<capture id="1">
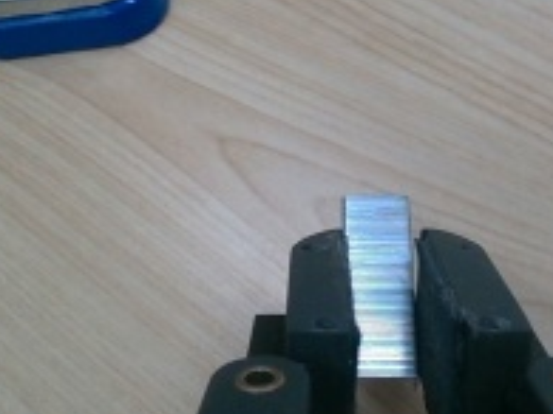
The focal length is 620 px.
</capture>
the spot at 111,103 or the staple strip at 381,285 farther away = spot at 111,103
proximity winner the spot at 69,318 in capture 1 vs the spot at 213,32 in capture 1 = spot at 69,318 in capture 1
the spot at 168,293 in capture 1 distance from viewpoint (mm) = 133
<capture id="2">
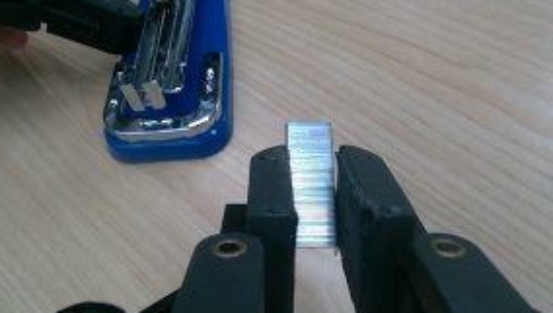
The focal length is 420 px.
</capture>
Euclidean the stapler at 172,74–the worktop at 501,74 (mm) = 155
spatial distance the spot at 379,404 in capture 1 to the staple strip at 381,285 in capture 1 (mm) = 32
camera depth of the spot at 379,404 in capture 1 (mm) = 112
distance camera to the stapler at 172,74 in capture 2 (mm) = 180
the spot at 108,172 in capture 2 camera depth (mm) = 190
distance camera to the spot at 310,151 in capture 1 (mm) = 149
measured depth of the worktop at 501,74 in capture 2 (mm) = 204
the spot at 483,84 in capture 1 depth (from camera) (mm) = 154
